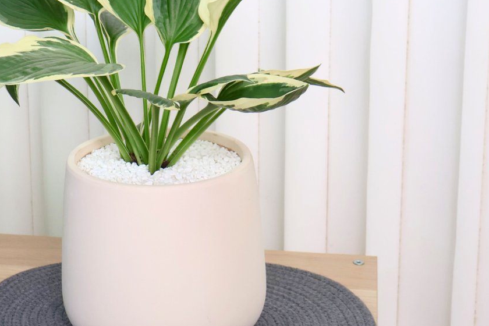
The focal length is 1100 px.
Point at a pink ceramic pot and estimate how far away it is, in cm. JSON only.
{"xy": [162, 259], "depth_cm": 92.3}
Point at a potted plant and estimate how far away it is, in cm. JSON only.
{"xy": [128, 227], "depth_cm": 92.4}
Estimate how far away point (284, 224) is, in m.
1.242
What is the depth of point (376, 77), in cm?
116.9
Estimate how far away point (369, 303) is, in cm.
106.5
